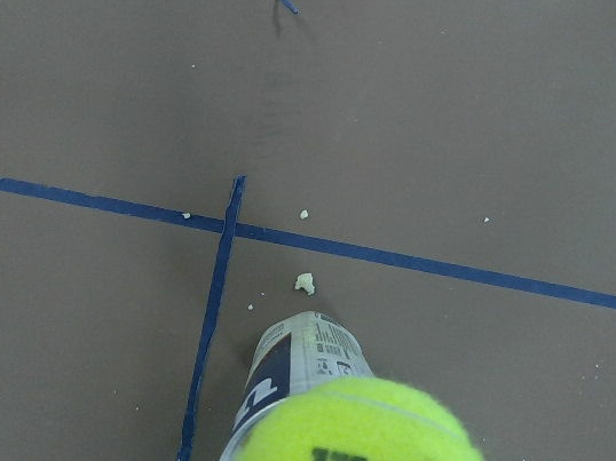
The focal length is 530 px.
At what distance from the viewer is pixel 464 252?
15.44 inches

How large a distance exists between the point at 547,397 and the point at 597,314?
7.3 cm

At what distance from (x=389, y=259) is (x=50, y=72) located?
280mm

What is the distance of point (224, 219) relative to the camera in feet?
1.27

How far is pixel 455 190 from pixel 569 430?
20.0 cm

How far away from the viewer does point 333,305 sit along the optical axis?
0.39m

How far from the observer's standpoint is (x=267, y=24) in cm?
38.6

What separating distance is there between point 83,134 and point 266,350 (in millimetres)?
210

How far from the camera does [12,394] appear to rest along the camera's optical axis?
0.39 m

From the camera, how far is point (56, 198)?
15.12 inches

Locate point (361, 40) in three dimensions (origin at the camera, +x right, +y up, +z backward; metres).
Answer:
(0.039, 0.140, -0.387)

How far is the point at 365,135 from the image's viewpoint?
38.9 cm

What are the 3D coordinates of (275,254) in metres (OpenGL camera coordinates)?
(-0.024, -0.018, -0.389)

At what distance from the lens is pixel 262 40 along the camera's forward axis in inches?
15.19

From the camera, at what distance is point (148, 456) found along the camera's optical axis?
15.32 inches

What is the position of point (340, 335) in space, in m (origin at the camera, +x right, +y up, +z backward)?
(0.020, -0.063, -0.318)

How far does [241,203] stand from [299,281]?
72mm

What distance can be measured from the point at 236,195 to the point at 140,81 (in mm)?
107
